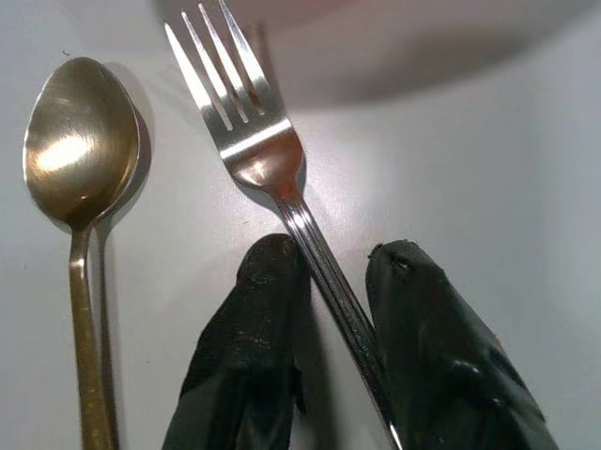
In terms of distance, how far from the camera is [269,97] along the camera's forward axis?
0.359 feet

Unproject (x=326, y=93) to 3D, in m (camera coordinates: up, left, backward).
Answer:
(0.041, -0.007, -0.117)

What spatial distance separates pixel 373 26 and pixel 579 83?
0.207 ft

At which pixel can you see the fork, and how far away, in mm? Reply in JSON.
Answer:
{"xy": [272, 170], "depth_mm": 106}

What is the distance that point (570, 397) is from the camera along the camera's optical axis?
89 millimetres

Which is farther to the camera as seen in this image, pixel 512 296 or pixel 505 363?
pixel 512 296

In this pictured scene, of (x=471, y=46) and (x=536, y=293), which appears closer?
(x=536, y=293)

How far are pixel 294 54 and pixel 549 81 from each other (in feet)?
0.251

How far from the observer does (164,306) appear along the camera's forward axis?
0.103 metres

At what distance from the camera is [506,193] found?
104 mm

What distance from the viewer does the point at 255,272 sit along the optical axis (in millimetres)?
80

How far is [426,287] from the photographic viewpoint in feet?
0.241

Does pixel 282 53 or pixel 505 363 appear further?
pixel 282 53

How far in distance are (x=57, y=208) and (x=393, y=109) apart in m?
0.102

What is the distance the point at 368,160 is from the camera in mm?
110

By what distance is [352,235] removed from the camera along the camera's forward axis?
0.103 m

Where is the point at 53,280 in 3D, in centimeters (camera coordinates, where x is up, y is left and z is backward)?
(-1.6, 7.2, -11.0)

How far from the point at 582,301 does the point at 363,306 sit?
0.178ft
